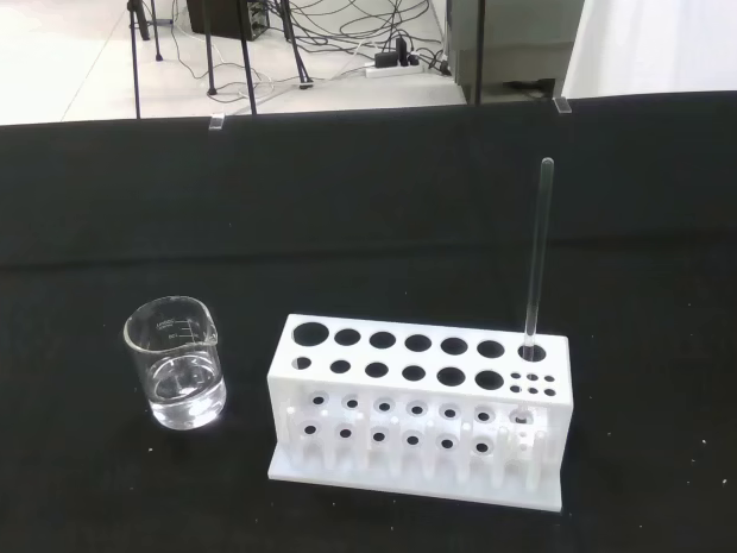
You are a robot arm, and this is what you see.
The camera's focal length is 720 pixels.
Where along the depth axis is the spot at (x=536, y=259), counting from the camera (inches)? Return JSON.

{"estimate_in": 20.7}

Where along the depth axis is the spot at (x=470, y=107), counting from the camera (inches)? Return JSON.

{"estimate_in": 41.5}

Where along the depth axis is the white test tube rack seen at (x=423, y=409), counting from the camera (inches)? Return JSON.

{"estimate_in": 21.5}

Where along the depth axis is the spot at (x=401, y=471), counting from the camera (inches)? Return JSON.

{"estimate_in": 22.7}

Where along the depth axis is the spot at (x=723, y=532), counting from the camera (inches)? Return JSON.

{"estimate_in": 21.2}

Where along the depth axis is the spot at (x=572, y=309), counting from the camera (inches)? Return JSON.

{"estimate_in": 28.5}

